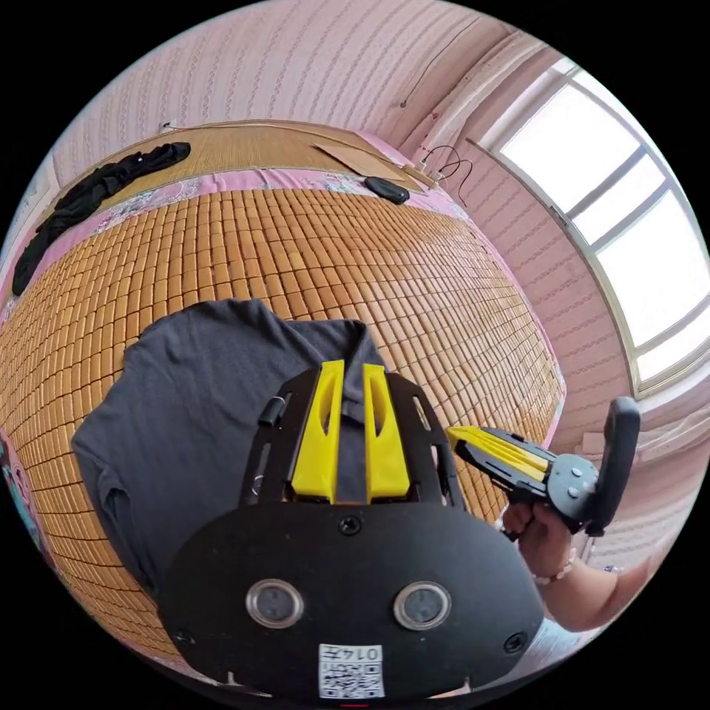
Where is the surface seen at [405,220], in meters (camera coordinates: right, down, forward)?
(0.154, -0.453, 0.559)

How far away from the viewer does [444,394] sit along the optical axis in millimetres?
363

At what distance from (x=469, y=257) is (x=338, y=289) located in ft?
1.974

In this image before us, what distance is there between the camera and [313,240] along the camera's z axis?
37.4 centimetres

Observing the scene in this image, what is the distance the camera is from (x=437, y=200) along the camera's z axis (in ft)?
2.667

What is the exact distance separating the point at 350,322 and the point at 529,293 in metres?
1.684

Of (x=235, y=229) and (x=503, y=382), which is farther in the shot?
(x=503, y=382)

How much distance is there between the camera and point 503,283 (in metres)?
0.714

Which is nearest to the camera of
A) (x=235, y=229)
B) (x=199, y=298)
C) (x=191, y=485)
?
(x=191, y=485)

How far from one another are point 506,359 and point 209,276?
0.714m

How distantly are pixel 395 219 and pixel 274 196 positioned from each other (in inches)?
13.90

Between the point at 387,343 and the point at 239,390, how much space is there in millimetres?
238

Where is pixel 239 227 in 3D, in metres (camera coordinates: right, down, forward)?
(-0.229, -0.267, 0.317)

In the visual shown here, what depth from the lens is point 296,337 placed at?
0.936 feet

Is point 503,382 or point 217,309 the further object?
point 503,382

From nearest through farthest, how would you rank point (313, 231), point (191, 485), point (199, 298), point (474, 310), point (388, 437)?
point (388, 437) < point (191, 485) < point (199, 298) < point (313, 231) < point (474, 310)

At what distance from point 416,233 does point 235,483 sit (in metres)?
0.721

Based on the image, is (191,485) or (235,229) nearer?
(191,485)

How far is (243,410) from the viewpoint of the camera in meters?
0.232

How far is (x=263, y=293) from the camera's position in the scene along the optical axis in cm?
29.3

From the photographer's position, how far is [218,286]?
26.6 cm

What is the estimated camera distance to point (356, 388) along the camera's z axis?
29.6 cm

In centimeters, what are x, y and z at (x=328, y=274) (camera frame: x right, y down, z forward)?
(-5.3, -16.2, 35.5)
